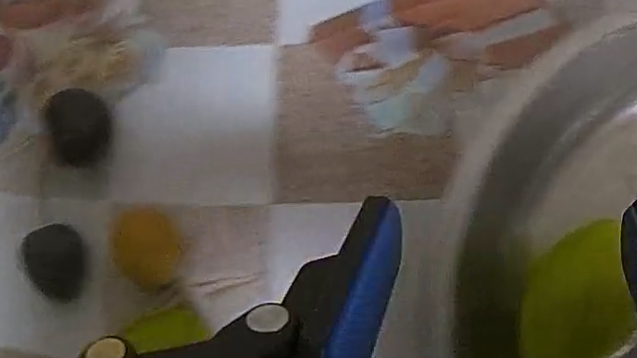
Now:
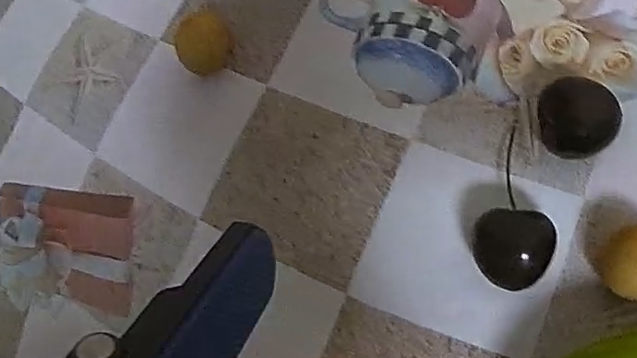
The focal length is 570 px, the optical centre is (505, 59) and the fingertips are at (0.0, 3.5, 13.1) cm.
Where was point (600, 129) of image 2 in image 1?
[81, 134]
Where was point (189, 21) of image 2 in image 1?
out of view
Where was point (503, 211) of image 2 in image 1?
[35, 232]
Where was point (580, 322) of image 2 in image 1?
[127, 319]
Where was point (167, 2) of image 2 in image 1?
out of view
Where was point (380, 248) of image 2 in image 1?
out of view
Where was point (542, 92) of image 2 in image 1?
[47, 114]
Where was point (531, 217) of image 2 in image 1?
[56, 230]
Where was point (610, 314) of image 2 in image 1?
[150, 307]
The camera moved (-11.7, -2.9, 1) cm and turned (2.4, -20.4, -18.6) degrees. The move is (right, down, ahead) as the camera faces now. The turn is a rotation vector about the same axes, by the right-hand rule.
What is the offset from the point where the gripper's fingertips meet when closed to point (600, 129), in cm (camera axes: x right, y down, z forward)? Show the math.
Match in image 1: (81, 134)
Lens distortion: too large to triangulate
Depth by eye ≈ 18.7 cm
Right of the camera = (x - centre x) * depth / focal length = (600 - 505) * 18.7 / 570 = 3.1 cm
Down from the camera = (y - centre y) * depth / focal length = (129 - 59) * 18.7 / 570 = 2.3 cm
From the fingertips = (right, down, depth) - fingertips = (3.1, 2.3, 18.7) - (0.0, 3.5, 13.1) = (3.1, -1.2, 5.6) cm
Between the fingers? no
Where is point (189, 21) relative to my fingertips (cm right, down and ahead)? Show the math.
Match in image 1: out of view, so can't triangulate
Depth by eye ≈ 20.6 cm
Right of the camera ≈ -12.9 cm
Down from the camera ≈ -1.6 cm
From the fingertips = (right, down, depth) - fingertips = (-12.9, -1.6, 20.6) - (0.0, 3.5, 13.1) = (-12.9, -5.1, 7.5) cm
Between the fingers? no
